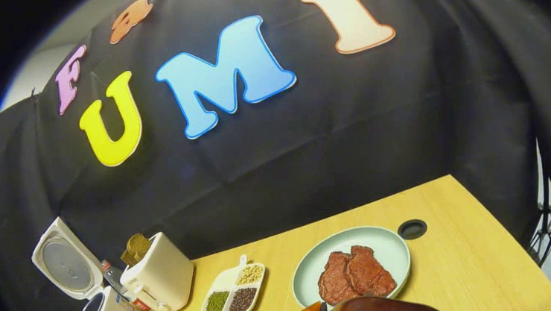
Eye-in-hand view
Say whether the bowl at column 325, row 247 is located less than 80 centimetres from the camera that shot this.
Yes.
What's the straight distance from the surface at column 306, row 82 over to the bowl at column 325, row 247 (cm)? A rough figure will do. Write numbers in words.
Forty-four centimetres.
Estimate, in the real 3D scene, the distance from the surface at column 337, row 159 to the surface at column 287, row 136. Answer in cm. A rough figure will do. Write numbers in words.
Fifteen centimetres.
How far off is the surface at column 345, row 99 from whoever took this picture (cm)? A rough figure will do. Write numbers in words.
Fifty-six centimetres.
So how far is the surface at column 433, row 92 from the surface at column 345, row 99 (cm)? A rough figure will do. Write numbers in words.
Twenty-three centimetres.
